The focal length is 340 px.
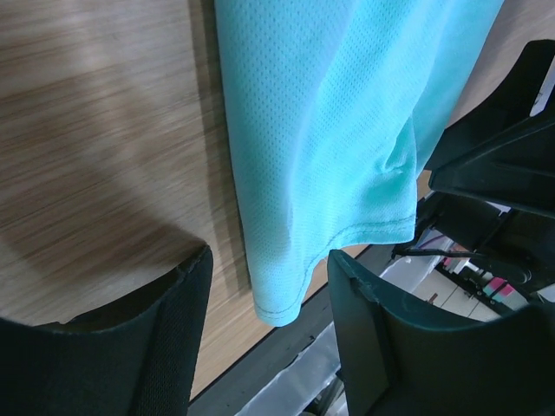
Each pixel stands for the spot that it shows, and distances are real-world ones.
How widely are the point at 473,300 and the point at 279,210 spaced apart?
187.88 inches

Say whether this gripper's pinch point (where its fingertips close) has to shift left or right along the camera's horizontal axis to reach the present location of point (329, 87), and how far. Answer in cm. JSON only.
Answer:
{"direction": "right", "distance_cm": 2.2}

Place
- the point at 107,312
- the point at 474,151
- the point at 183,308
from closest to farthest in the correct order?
the point at 107,312, the point at 183,308, the point at 474,151

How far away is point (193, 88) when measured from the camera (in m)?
0.097

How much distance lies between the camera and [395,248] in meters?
0.405

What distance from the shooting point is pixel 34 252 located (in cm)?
9.1

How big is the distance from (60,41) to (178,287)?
0.215 ft

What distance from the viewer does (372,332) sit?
0.081 metres

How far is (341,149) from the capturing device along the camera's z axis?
0.508 feet

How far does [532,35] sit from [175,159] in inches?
14.81

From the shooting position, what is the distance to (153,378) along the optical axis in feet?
0.250

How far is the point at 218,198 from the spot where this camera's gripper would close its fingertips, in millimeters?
34

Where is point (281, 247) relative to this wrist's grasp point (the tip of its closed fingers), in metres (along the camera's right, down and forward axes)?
(0.005, -0.001, 0.005)

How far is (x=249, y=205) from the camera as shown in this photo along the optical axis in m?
0.134

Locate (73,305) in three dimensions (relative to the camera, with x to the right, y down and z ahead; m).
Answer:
(-0.068, 0.032, 0.112)

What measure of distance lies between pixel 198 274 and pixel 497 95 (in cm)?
24.5

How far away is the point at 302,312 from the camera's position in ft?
0.983

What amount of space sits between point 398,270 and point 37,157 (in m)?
0.462

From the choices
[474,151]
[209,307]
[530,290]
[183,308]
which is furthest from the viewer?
[530,290]

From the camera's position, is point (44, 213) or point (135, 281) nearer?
point (44, 213)

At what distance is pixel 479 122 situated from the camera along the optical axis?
0.245m

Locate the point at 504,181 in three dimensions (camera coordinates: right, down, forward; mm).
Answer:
(138, -17, 206)

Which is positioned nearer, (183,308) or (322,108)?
(183,308)

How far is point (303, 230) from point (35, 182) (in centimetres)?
11.9

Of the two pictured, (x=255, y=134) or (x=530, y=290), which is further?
(x=530, y=290)

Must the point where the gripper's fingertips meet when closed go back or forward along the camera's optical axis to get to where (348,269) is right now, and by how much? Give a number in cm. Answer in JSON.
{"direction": "back", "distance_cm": 3.5}

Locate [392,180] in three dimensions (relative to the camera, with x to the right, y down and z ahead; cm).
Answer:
(6.7, -1.7, 19.9)
